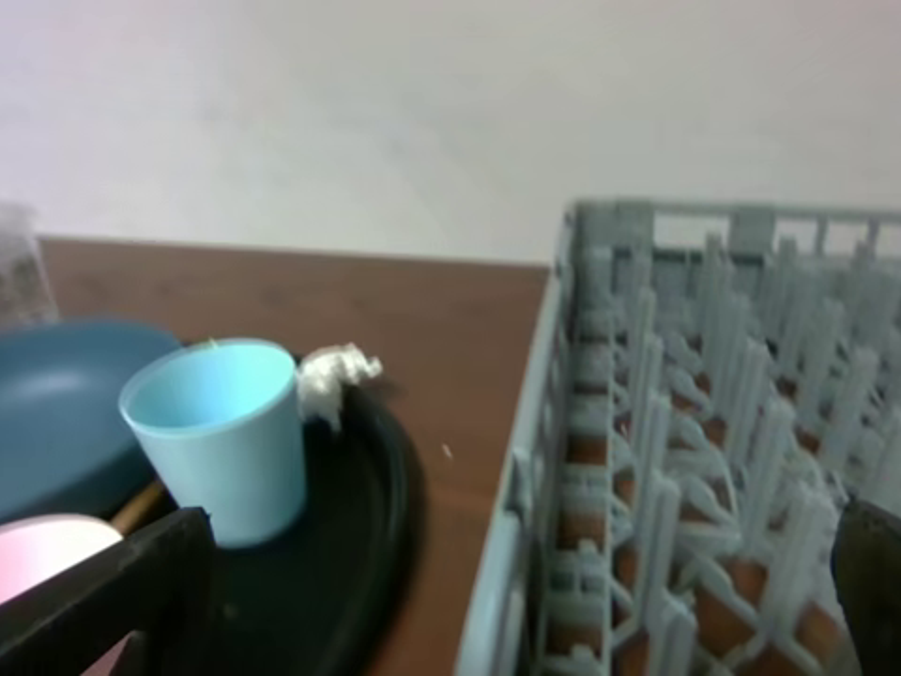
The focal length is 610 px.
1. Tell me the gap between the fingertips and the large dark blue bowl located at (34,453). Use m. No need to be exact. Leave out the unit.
0.41
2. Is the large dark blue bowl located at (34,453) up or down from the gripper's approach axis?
down
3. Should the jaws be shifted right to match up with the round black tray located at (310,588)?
no
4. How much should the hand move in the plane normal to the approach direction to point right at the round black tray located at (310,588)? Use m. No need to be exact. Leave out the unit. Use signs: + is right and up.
[-0.10, -0.16]
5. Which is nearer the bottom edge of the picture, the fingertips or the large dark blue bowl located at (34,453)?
the fingertips
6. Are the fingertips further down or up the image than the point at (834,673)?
up
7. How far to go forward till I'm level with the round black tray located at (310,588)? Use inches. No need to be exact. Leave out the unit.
6
